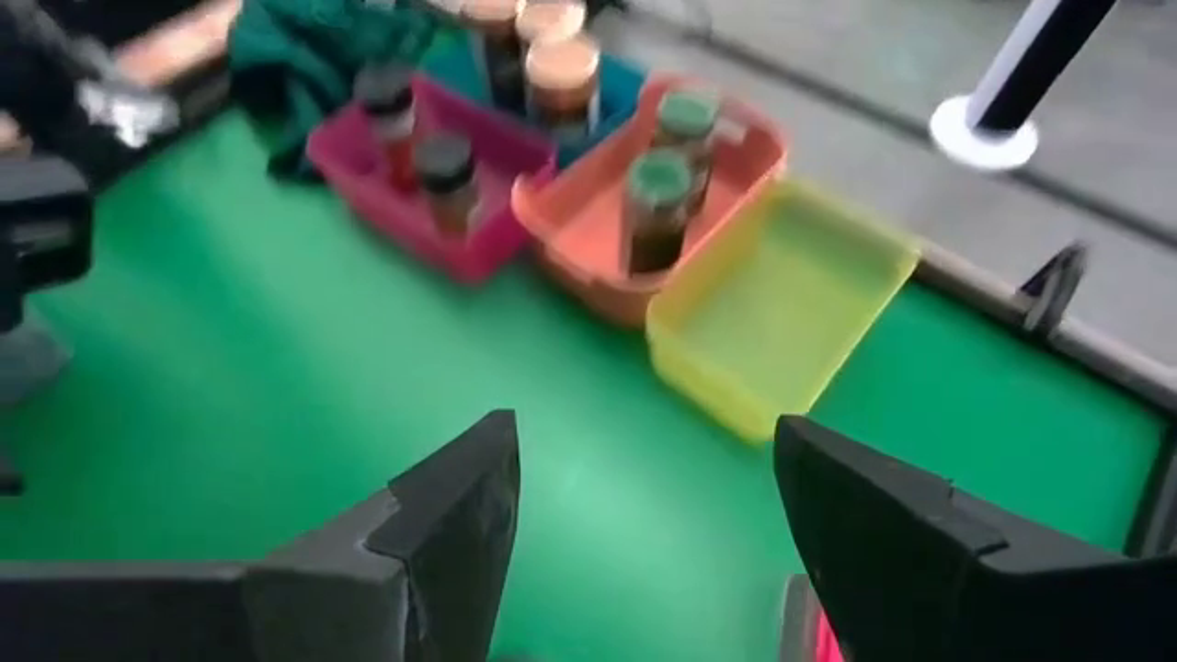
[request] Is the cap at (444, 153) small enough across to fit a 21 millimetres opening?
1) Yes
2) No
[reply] 2) No
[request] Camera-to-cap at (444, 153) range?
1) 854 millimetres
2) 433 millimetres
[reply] 2) 433 millimetres
